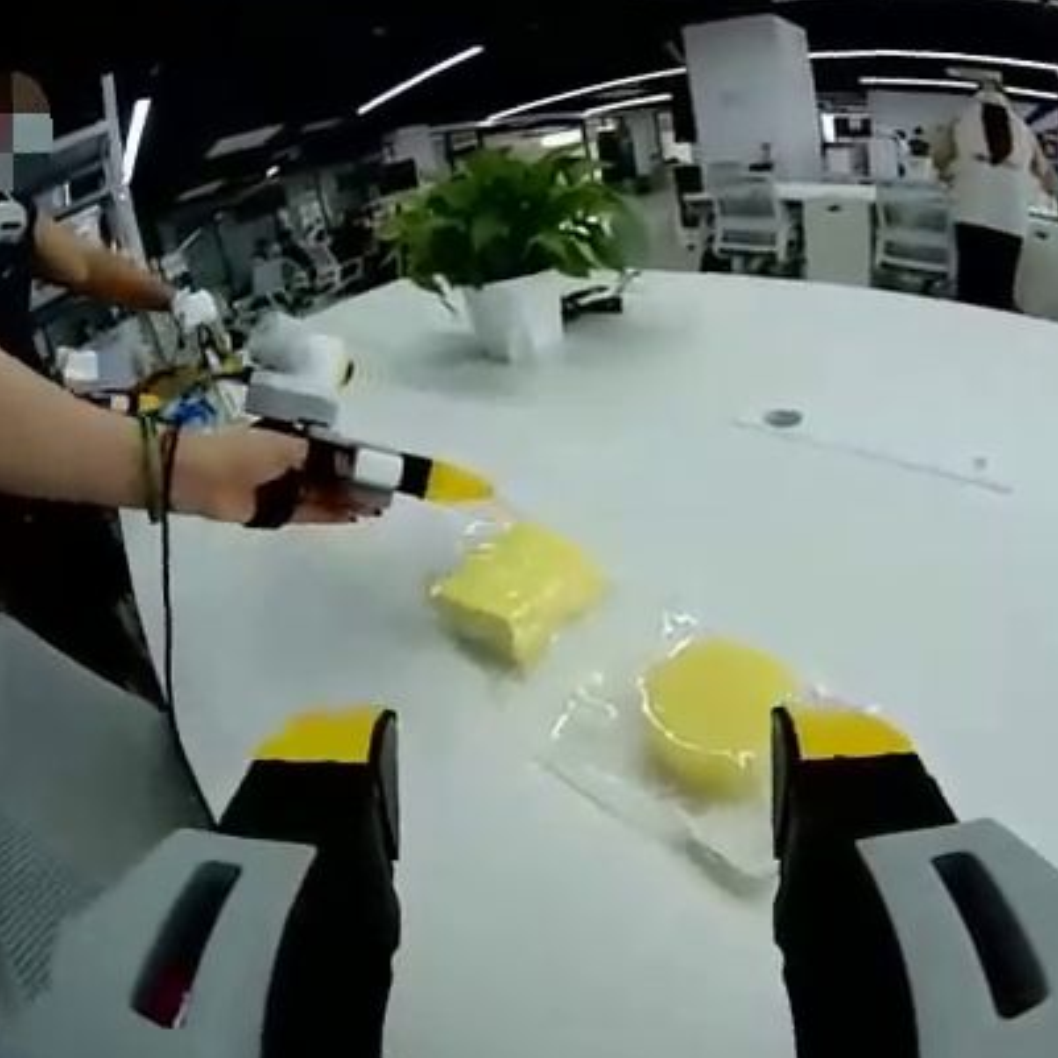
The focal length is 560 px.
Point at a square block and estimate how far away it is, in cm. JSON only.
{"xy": [515, 587], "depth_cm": 34.6}
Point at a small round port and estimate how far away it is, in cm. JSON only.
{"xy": [784, 415], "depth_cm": 56.2}
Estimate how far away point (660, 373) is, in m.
0.710
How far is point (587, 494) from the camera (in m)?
0.497
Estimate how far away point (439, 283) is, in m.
0.896
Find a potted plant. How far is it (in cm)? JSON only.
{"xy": [502, 230], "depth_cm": 70.5}
